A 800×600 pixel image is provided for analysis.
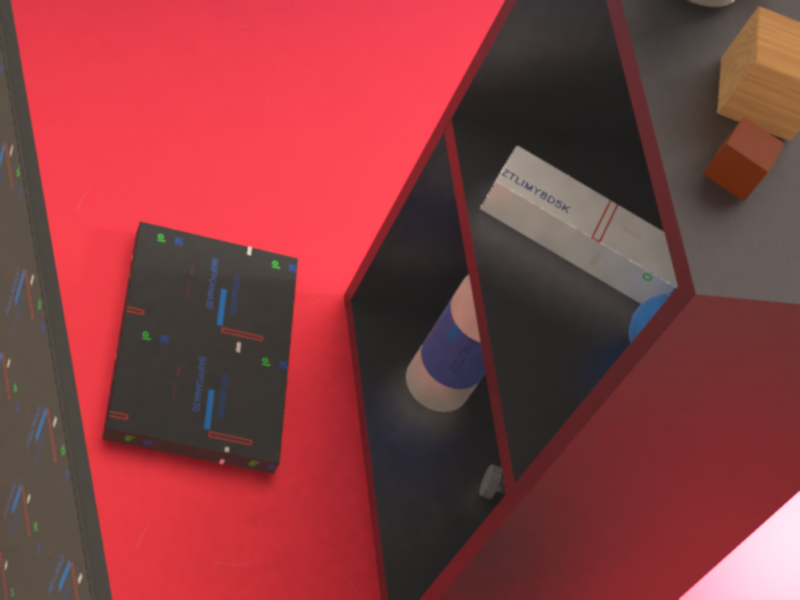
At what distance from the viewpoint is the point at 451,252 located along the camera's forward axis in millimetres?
1483

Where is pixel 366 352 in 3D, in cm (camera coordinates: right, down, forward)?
(-3.0, 4.7, 150.2)

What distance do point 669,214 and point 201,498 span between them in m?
0.560

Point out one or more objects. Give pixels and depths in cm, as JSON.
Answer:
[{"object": "box", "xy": [582, 227], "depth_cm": 125.8}, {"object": "bolt", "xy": [492, 482], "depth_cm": 143.8}]

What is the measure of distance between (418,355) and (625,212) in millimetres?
276

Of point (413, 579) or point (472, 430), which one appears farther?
point (472, 430)

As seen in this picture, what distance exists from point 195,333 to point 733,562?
20.86 inches

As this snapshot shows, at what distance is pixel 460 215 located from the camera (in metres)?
1.290

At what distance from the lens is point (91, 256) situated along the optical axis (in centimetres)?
148.1

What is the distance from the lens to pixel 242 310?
147.7 cm

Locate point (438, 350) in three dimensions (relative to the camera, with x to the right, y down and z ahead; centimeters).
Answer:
(3.3, 4.3, 143.8)

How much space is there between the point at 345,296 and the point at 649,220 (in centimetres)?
32.9

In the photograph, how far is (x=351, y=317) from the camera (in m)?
1.523

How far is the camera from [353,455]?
145.6 centimetres

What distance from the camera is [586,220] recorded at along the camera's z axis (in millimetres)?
1263

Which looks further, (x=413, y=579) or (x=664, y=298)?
(x=413, y=579)

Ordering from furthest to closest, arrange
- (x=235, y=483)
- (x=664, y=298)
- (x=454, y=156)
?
(x=235, y=483)
(x=454, y=156)
(x=664, y=298)

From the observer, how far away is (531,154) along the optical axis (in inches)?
50.49
